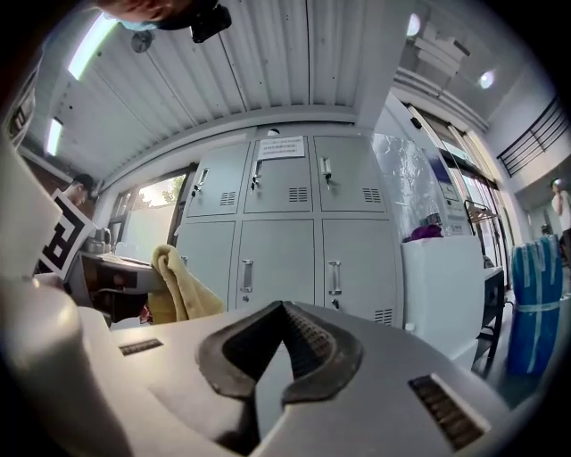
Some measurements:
relative depth point (284, 125) wrt the lockers located at (285, 233):
81.9 cm.
deeper object, point (274, 199) vs the cloth located at (179, 286):
Point (274, 199).
depth of point (315, 170):
52.5 cm.
measured depth of point (238, 268):
44.5 cm.
point (294, 258) distance from lens:
43.6 cm.
point (385, 296) z distance from camera:
36.6 cm.
point (367, 211) distance from viewpoint:
45.4 cm.
